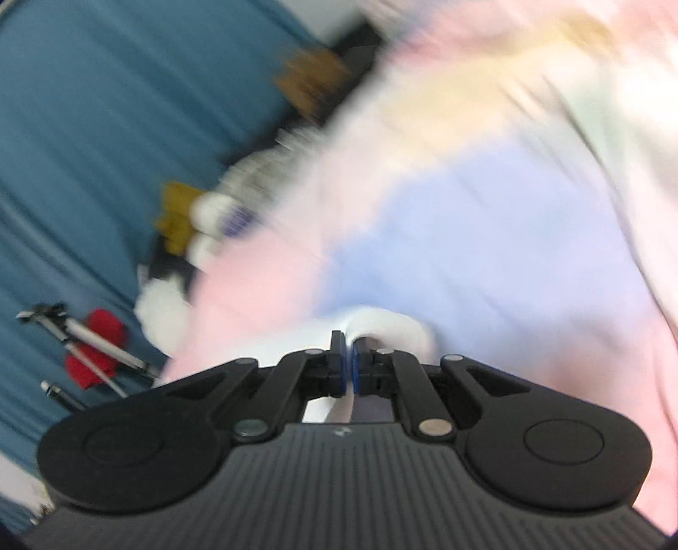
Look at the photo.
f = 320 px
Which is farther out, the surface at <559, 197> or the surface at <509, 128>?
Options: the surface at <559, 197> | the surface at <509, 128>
the surface at <509, 128>
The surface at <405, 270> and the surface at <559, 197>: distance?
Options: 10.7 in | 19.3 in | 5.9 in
5.9 in
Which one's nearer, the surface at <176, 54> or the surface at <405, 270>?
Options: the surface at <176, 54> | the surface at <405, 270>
the surface at <405, 270>
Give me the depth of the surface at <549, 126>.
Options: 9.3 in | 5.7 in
9.3 in
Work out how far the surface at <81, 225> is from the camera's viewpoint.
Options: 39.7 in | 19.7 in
39.7 in
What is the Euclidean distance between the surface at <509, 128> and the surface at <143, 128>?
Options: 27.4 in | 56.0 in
56.0 in
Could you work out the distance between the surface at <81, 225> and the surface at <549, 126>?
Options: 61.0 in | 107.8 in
61.0 in
